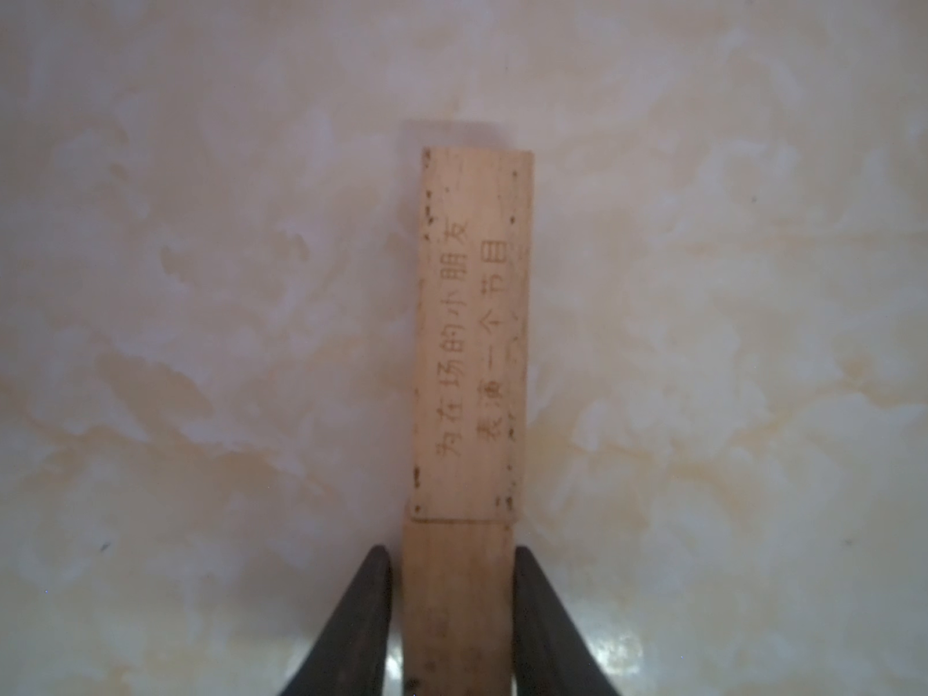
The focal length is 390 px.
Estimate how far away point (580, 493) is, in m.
0.10
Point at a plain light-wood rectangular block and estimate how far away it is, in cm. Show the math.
Position in the image: (476, 184)
Edge pixels: (417, 333), (526, 336)
Apparent size = √((526 - 417)² + (336 - 333)²) = 109 px
True size ≈ 2.3 cm
Depth = focal length × true size / apparent size = 390 × 2.3 / 109 = 8.2 cm
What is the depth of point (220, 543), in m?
0.10
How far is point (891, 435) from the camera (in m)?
0.10
